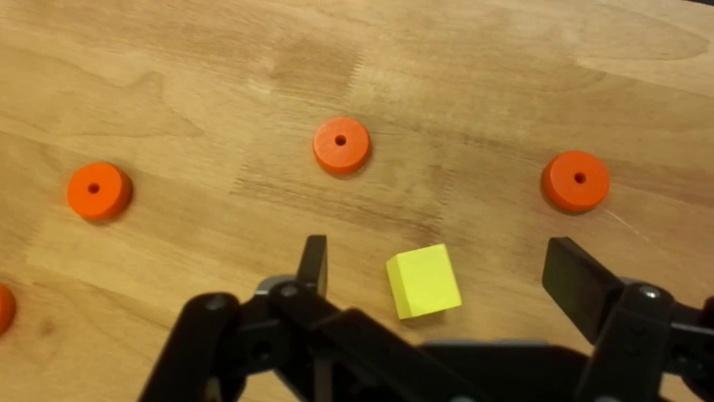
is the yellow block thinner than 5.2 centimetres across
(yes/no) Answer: Yes
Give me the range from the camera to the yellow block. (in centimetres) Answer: 21.6
